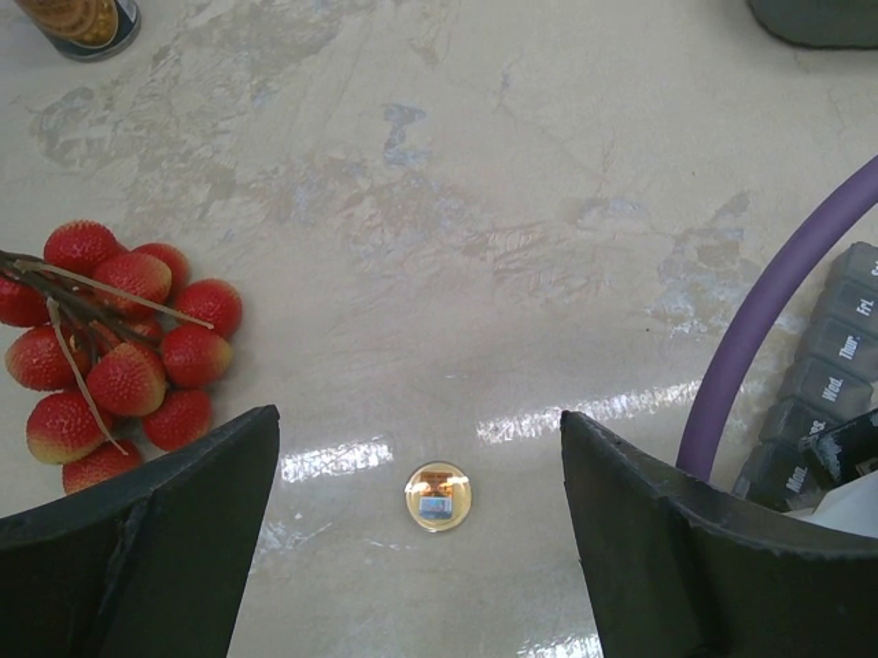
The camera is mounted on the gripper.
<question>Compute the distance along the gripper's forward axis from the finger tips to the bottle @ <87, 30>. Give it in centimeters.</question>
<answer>36.0 centimeters.</answer>
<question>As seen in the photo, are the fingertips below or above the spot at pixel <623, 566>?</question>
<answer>Above.</answer>
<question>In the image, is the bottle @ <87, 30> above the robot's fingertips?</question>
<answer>Yes.</answer>
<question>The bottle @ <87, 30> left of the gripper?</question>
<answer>Yes.</answer>
